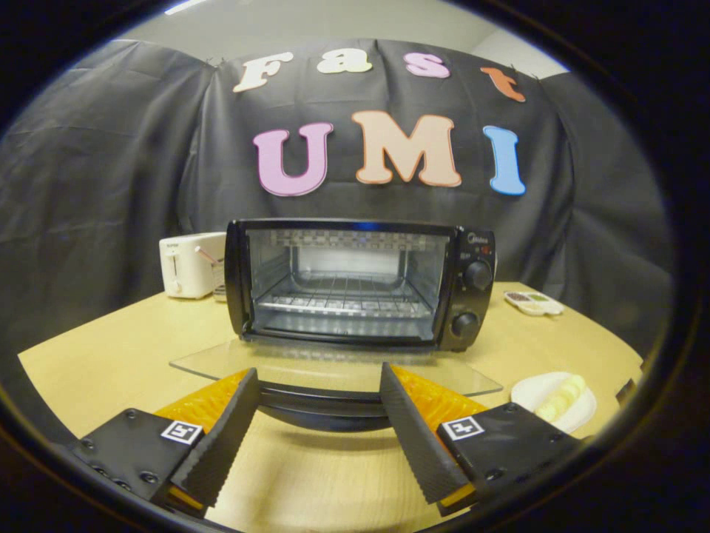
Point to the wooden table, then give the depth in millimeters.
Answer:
[125,356], 215 millimeters

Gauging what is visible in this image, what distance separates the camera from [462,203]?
73.2cm

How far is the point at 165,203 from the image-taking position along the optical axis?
682mm

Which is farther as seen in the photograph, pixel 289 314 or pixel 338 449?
pixel 289 314

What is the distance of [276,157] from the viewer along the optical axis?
0.727 m

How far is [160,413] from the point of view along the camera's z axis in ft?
0.192

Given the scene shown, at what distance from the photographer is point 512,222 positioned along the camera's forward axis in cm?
74.2

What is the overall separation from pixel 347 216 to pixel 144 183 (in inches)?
29.33

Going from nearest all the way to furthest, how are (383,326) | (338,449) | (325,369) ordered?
1. (338,449)
2. (325,369)
3. (383,326)

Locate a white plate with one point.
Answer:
(528, 394)

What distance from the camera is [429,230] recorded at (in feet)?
0.887

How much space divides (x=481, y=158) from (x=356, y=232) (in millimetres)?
712

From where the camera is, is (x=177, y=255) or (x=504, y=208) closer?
(x=177, y=255)

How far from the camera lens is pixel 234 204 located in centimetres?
77.4

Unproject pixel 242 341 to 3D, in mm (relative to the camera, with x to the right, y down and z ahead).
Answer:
(-164, 127, 314)

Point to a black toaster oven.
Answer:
[359, 281]

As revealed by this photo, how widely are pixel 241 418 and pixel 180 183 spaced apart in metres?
1.023

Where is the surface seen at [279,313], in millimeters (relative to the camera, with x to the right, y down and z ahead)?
(-105, 76, 326)

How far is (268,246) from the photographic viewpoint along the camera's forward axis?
0.319 meters

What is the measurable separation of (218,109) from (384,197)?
0.821m

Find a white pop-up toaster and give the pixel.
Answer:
[191, 263]
